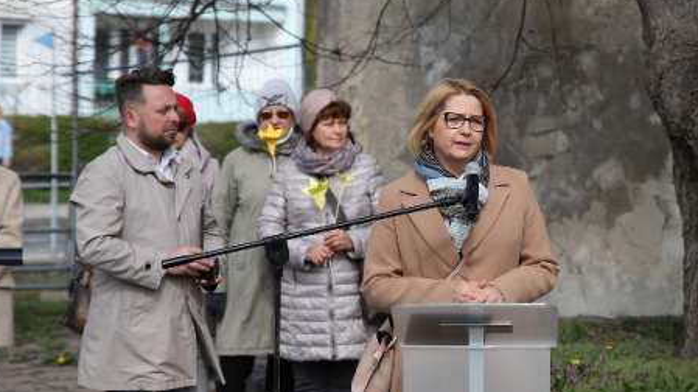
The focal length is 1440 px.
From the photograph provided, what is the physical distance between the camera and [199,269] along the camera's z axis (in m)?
5.34

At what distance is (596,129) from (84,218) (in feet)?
17.3

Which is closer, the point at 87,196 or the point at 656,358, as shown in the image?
the point at 87,196

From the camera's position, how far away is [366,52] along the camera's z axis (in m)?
9.61

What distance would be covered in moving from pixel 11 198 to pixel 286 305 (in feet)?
6.21

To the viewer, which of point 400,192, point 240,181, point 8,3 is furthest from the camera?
point 8,3

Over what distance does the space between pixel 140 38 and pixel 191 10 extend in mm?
410

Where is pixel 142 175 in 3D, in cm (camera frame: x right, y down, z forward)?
(-79, -8, 556)

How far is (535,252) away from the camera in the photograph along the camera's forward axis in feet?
16.3

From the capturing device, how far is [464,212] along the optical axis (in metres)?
4.91

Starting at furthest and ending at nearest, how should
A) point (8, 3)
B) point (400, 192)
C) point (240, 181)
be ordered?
point (8, 3) → point (240, 181) → point (400, 192)

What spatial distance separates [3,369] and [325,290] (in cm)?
506

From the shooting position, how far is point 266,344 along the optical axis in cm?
732

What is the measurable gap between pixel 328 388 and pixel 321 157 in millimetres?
1125

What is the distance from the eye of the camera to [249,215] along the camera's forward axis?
7477mm

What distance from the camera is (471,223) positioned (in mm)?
4931

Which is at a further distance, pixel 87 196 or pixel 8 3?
pixel 8 3

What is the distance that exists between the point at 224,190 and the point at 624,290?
3527 millimetres

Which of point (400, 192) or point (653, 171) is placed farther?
point (653, 171)

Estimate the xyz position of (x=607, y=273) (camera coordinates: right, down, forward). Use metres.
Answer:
(1.80, 0.54, 9.93)

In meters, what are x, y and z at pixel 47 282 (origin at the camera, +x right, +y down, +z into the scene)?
(-3.40, 0.98, 16.53)

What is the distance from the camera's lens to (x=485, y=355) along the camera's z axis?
163 inches

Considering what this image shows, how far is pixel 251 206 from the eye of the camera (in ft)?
24.5
